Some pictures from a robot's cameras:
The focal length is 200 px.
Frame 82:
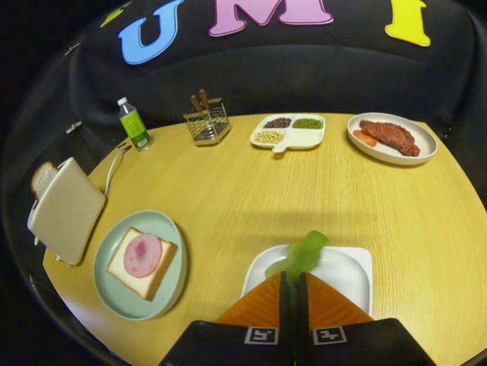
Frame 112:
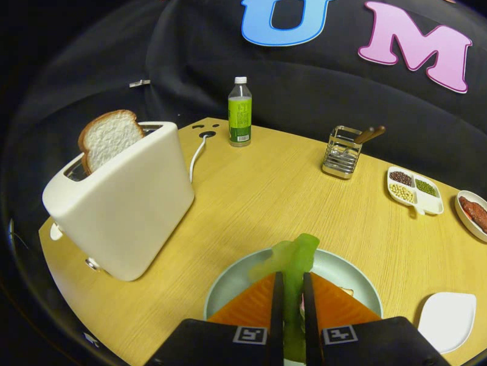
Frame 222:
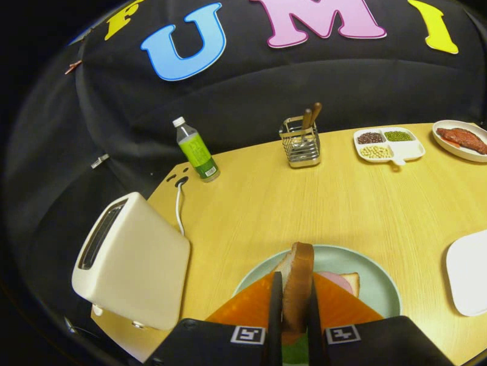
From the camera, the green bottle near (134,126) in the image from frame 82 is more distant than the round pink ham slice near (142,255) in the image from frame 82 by 12.0 inches.
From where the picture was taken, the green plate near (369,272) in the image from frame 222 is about 7.2 inches away.
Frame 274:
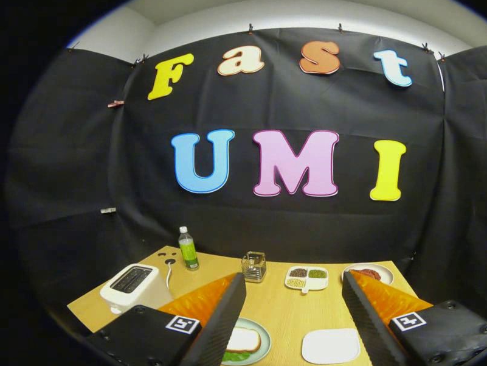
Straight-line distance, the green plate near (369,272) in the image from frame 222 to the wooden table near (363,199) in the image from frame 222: 6.4 inches.
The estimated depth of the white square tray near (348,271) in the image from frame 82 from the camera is 7.2 inches.
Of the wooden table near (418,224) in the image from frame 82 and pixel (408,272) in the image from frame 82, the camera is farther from the wooden table near (418,224) in the image from frame 82.
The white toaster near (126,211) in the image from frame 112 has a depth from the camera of 8.2 inches.
